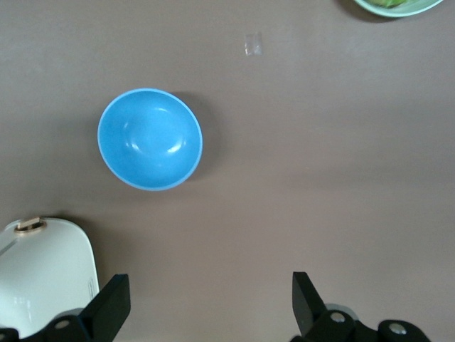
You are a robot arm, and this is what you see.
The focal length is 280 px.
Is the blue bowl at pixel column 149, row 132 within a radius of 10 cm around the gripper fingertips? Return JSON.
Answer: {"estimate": false}
